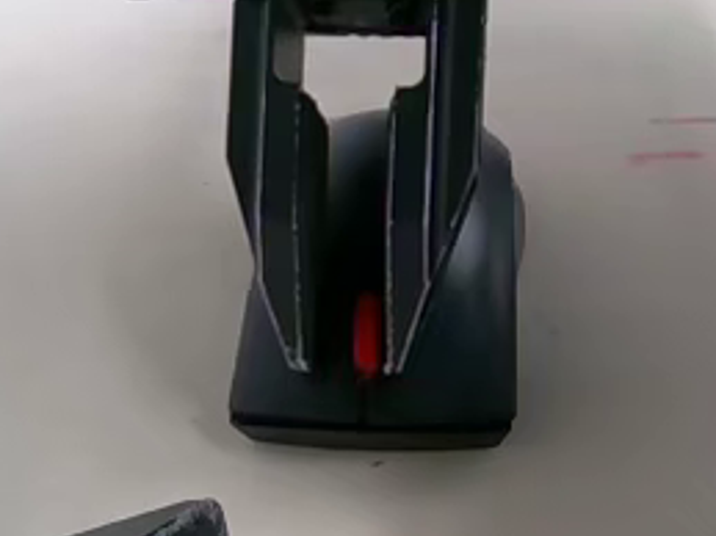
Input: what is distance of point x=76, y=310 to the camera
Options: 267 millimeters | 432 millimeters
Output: 267 millimeters
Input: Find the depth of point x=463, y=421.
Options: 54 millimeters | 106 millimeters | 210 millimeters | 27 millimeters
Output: 210 millimeters
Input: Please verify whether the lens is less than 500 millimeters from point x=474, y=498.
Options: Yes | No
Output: Yes
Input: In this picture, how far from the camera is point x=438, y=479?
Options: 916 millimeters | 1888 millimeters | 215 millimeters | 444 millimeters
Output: 215 millimeters
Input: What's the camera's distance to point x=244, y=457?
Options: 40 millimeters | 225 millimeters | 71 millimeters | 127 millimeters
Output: 225 millimeters
